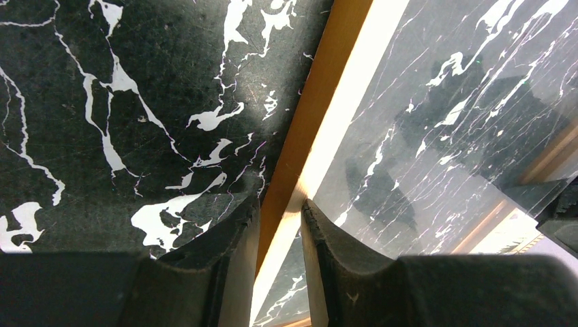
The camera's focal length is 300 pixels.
### Taking depth into account, what's the distance between the surface at [99, 137] and the surface at [493, 244]? Reply in plain English.
Measured in 3D, the distance from the surface at [99, 137] to the surface at [493, 244] is 23.4 inches.

### Find the depth of the surface at [479, 21]. Reply in plain English.
The distance from the camera to the surface at [479, 21] is 5.7 inches.

### Do you think the surface at [99, 137] or the surface at [404, 233] is closer to the camera? Reply in plain English.
When the surface at [99, 137] and the surface at [404, 233] are compared by distance to the camera, the closer is the surface at [99, 137].

### Check whether the distance from the camera to the surface at [493, 244] is below 30 inches. Yes or no?
yes

### What's the spatial distance between the surface at [423, 197] and the surface at [479, 21]? Reply in plain English.
The 3D distance between the surface at [423, 197] and the surface at [479, 21] comes to 5.9 inches.

### In this picture, how far from the camera is the surface at [423, 197]? Reply in plain English.
The distance between the lens and the surface at [423, 197] is 10.0 inches.

### How long would a straight line from the surface at [404, 233] to the surface at [352, 20] be? Reply in plain English.
Between the surface at [404, 233] and the surface at [352, 20], the distance is 9.5 inches.

### which one closer to camera, the surface at [435, 107] or the surface at [352, 20]? Reply in plain English.
Of the two, the surface at [435, 107] and the surface at [352, 20], the one nearest the camera is the surface at [352, 20].

